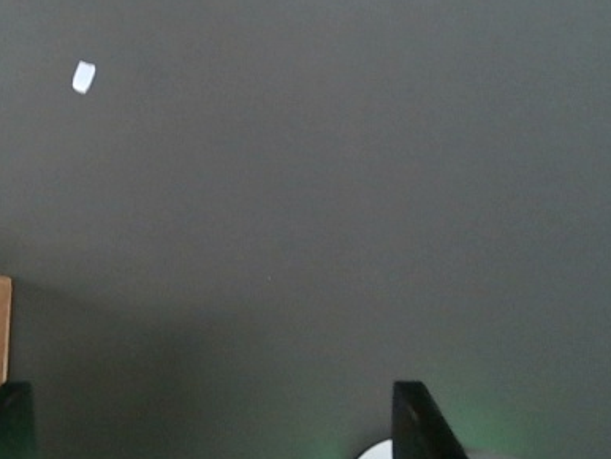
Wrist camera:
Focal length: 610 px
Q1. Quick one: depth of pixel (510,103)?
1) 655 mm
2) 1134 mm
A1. 1) 655 mm

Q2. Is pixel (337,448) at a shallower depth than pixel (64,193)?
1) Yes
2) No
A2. 2) No

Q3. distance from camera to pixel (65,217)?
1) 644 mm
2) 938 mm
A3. 1) 644 mm

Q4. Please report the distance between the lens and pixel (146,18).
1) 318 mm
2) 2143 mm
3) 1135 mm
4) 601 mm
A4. 4) 601 mm

